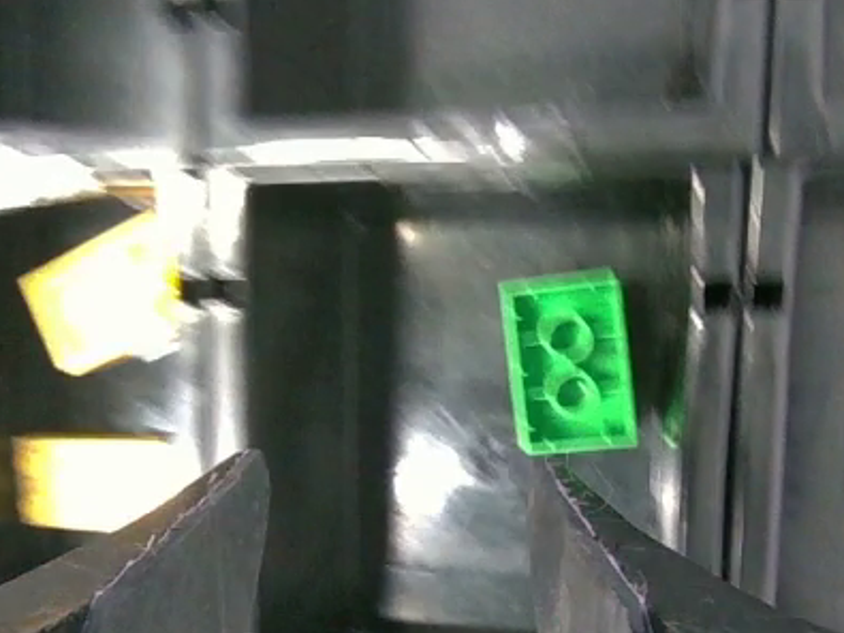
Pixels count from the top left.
**Question:** Determine the length of the small green brick at (573, 364). In m, please.
**Answer:** 0.049 metres

**Question:** Does the small green brick at (573, 364) fit in 0.08 metres of space side to side? Reply YES or NO.
**Answer:** YES

**Question:** depth from camera for the small green brick at (573, 364)
In m, please.
**Answer:** 0.231 metres

